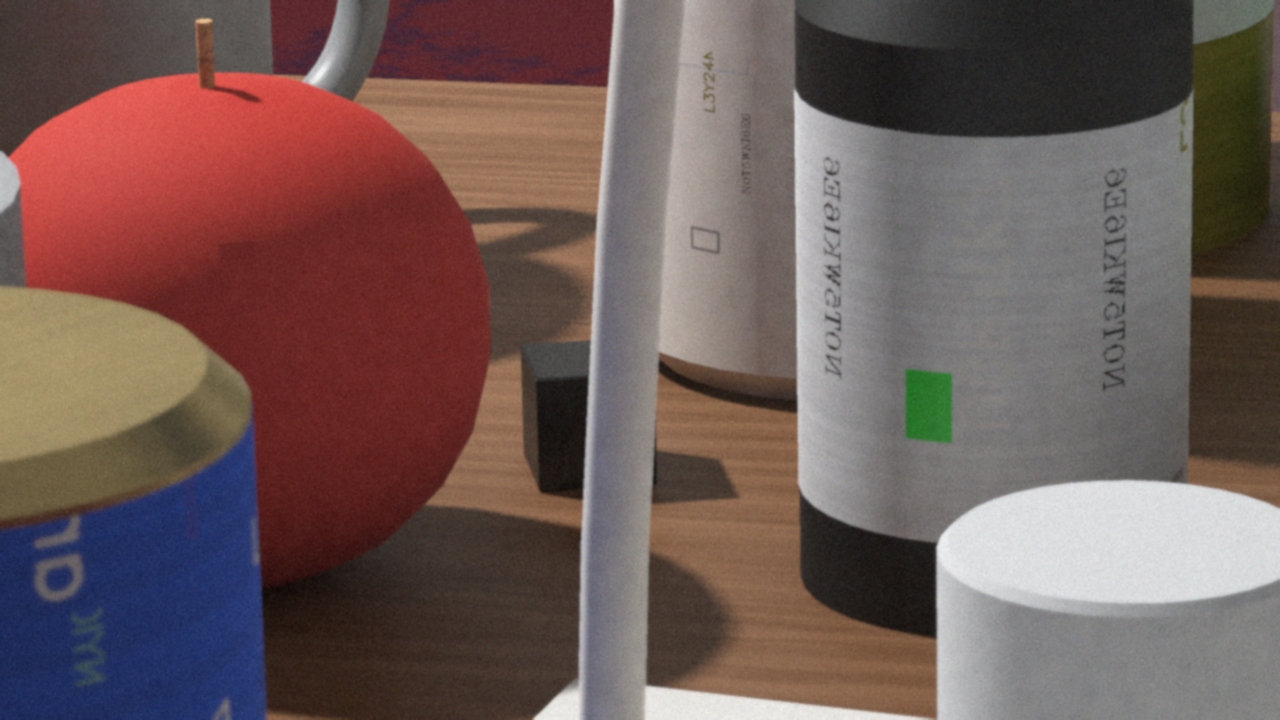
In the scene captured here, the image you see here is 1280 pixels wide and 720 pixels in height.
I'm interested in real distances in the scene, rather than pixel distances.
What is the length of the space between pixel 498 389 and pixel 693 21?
0.245 ft

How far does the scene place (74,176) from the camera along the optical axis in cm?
75.7

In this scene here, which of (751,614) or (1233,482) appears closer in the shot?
(751,614)

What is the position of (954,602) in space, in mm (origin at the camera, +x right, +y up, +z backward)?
(40, -31, -658)

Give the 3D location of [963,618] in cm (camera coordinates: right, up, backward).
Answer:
(4.1, -3.3, -65.6)

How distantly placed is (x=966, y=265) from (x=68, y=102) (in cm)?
21.4

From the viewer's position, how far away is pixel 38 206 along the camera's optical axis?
0.758 meters

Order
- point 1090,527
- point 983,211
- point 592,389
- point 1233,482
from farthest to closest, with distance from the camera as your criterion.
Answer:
1. point 1233,482
2. point 983,211
3. point 1090,527
4. point 592,389

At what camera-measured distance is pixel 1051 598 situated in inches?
25.41

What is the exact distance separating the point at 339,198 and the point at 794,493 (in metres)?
0.108

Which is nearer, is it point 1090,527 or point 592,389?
point 592,389

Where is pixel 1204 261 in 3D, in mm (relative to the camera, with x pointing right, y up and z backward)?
(104, 18, -945)

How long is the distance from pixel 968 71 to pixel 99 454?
29.2 centimetres

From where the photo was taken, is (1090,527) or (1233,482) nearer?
(1090,527)

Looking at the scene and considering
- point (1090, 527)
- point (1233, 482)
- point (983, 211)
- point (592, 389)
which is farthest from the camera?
point (1233, 482)

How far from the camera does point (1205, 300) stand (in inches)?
36.28

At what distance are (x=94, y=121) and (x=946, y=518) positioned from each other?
0.140 meters

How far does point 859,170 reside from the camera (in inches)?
29.44

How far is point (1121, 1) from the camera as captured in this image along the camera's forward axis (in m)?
0.741

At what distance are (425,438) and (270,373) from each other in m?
0.031

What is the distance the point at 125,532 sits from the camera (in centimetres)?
46.4

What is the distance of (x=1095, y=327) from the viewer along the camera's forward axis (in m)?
0.749

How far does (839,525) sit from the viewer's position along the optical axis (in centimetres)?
76.9
